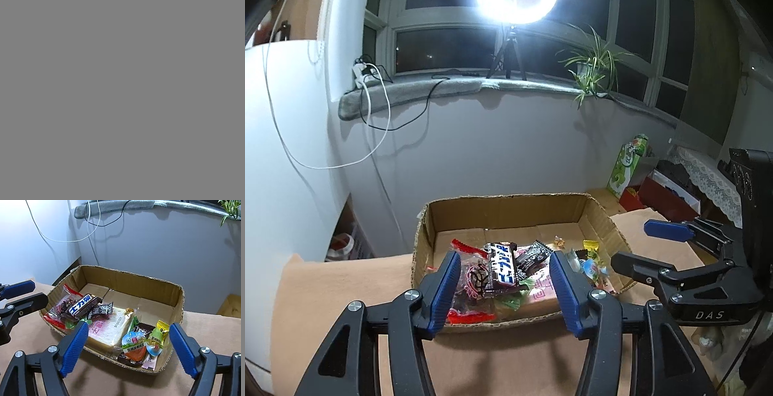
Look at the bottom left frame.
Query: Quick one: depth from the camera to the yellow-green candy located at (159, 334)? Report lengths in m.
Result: 0.206 m
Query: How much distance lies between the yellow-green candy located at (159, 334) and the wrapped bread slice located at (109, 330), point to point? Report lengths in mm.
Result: 85 mm
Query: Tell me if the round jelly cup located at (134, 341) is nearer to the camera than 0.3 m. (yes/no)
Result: yes
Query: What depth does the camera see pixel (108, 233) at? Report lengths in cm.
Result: 60.6 cm
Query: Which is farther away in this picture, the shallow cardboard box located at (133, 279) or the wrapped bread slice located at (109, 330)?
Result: the shallow cardboard box
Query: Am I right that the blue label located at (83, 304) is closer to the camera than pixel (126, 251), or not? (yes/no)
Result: yes
